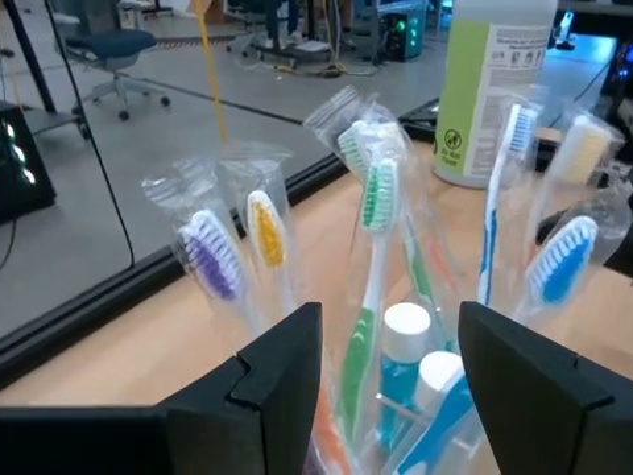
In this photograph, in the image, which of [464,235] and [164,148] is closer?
[464,235]

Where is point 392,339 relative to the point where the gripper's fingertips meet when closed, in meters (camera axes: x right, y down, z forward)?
(0.017, 0.028, 0.091)

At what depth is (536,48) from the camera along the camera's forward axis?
16.57 inches

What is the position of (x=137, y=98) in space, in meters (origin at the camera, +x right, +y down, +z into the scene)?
(-1.441, -1.127, 3.573)

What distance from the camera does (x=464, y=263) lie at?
39.0 centimetres

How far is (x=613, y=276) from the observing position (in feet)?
1.207

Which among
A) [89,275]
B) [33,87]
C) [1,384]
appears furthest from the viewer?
[33,87]

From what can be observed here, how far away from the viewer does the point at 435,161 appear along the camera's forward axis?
531 mm

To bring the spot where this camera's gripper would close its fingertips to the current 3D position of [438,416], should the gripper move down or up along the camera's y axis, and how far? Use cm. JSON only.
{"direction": "down", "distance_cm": 5.3}

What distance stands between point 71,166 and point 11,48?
0.917 meters

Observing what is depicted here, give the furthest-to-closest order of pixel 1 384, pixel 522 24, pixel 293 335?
pixel 522 24
pixel 1 384
pixel 293 335

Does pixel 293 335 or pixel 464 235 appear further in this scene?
pixel 464 235

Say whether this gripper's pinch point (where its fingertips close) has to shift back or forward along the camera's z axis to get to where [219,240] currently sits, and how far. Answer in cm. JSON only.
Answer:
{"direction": "forward", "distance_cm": 2.9}

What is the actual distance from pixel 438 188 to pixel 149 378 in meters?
0.373

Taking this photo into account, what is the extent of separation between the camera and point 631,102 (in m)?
0.243

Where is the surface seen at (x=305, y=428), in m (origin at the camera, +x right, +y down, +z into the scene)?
(-0.002, 0.038, 0.086)

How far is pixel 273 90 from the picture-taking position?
3.736m

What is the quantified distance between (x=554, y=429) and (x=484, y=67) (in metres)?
0.448

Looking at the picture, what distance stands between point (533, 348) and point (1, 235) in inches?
92.83

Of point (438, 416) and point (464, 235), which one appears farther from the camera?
point (464, 235)

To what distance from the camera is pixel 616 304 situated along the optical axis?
0.337 m

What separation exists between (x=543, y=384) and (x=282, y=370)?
1.64 inches

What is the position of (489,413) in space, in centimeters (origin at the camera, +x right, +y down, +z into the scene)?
(3.6, 3.6, 8.5)

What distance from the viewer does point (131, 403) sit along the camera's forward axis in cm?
27.9

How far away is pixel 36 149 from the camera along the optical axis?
2.083 m

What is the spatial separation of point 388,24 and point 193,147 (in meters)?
2.879

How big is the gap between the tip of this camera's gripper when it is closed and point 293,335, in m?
0.033
